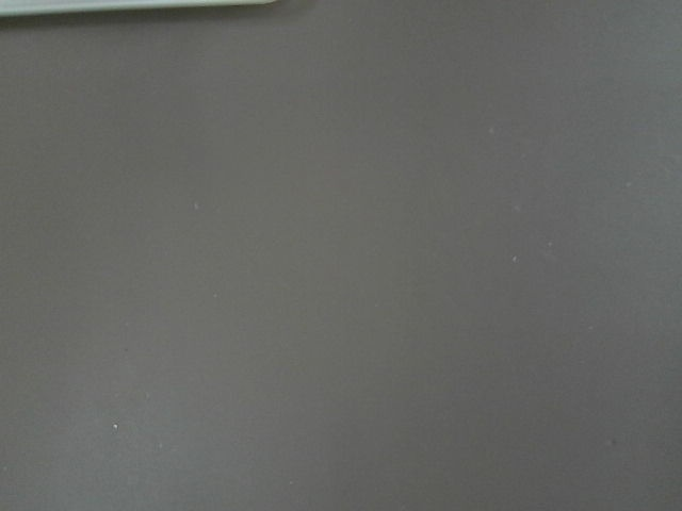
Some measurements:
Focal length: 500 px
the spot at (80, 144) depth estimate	0.360 metres.
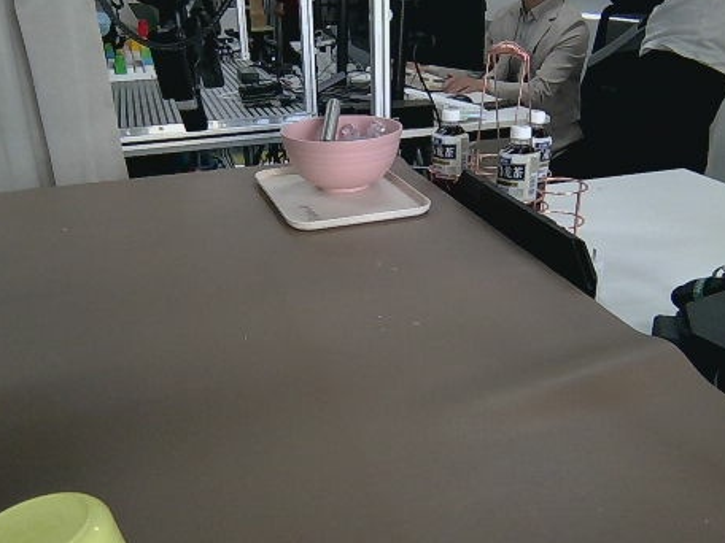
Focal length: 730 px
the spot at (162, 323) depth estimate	0.790 metres.
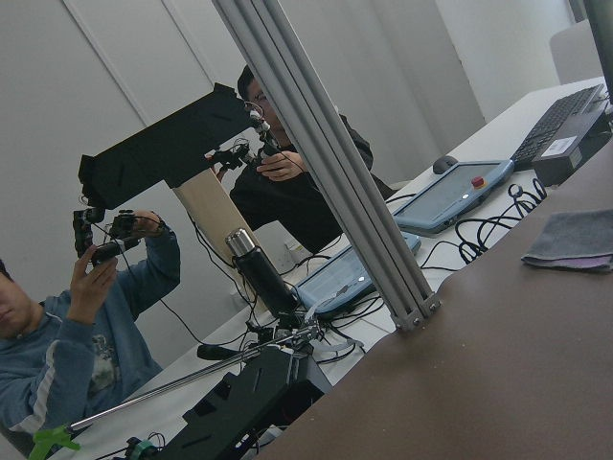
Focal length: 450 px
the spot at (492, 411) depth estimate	0.444 metres.
